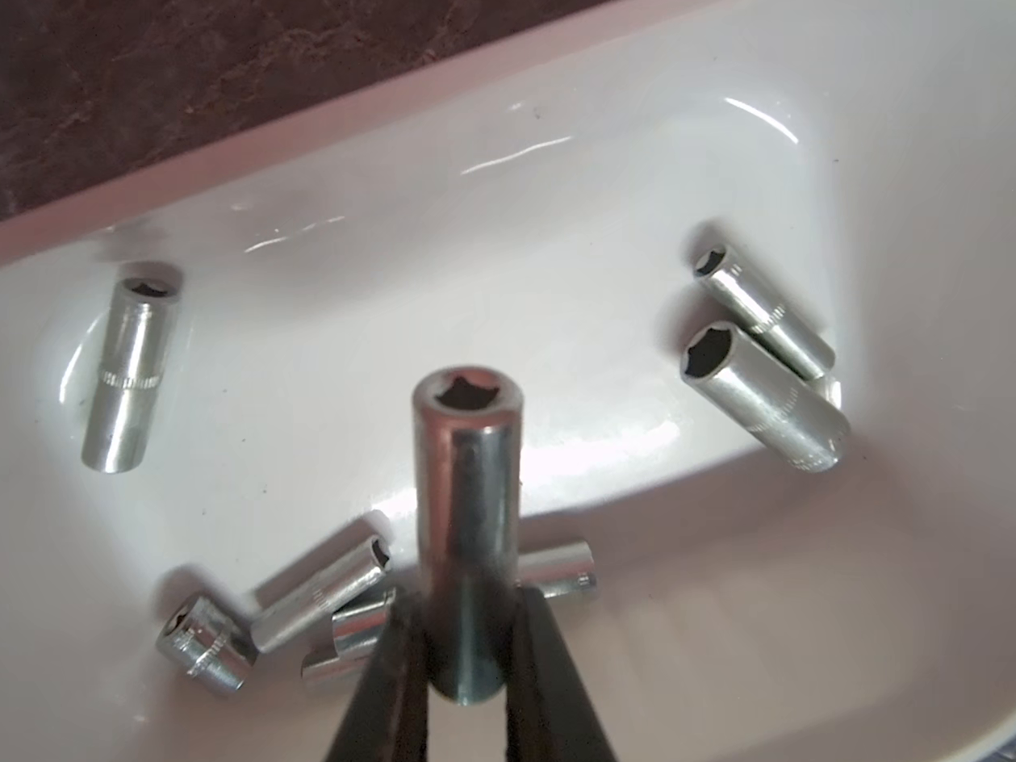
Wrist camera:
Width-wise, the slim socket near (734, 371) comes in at 1.9 centimetres.
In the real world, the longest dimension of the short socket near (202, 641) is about 2.9 centimetres.
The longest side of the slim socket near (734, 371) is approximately 4.9 centimetres.
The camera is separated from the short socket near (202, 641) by 16.5 centimetres.
